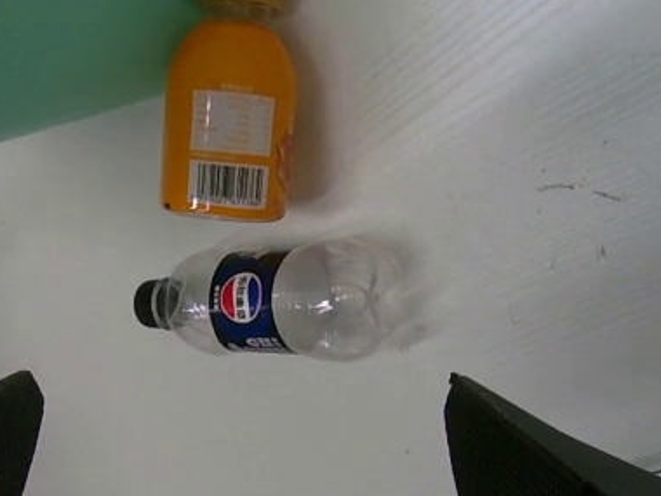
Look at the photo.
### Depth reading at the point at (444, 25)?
Close to 32.1 centimetres.

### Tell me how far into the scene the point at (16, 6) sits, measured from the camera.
It's 23.9 centimetres away.

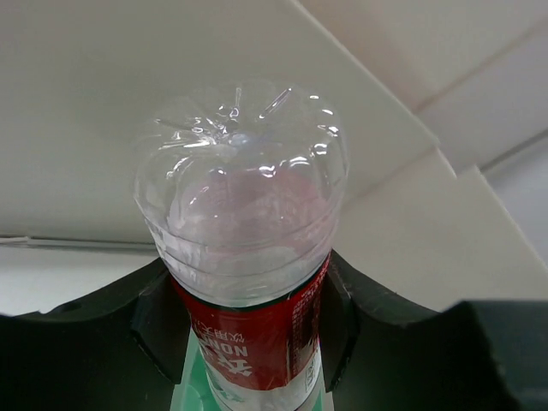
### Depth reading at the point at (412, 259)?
Close to 73.2 centimetres.

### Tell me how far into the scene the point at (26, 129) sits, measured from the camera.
It's 36.8 centimetres away.

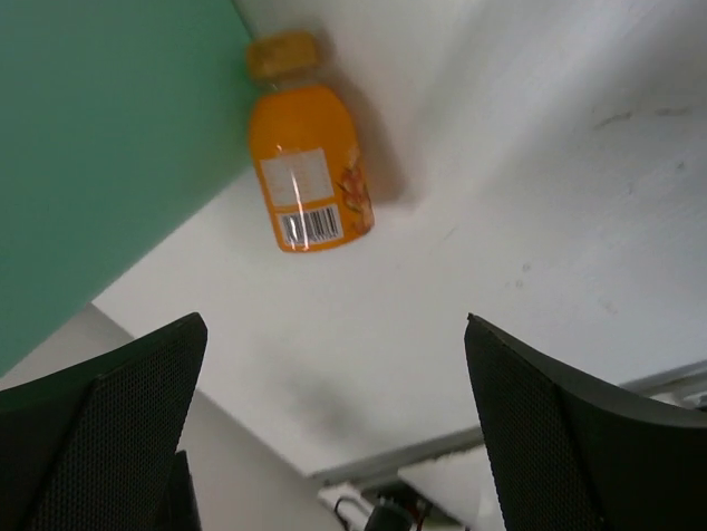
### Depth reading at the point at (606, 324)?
Close to 26.6 centimetres.

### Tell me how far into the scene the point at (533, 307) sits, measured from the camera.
It's 28.9 centimetres away.

